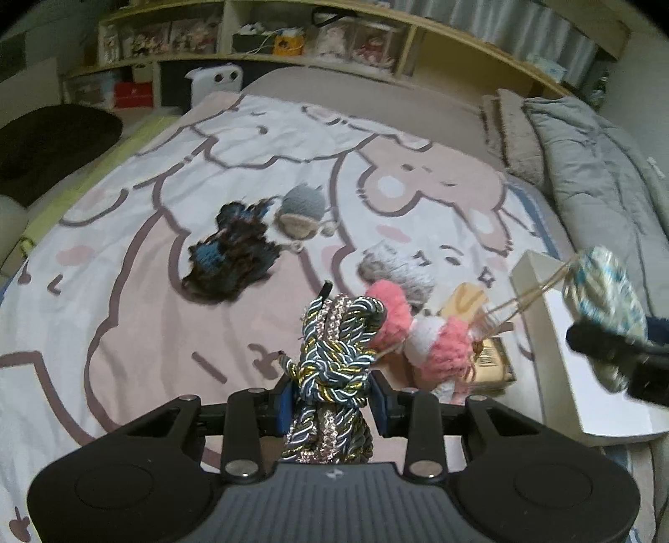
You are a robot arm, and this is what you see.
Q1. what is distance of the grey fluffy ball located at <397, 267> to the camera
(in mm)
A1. 309 millimeters

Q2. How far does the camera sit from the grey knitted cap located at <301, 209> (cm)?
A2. 33.0 centimeters

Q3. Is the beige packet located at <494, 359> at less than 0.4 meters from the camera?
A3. yes

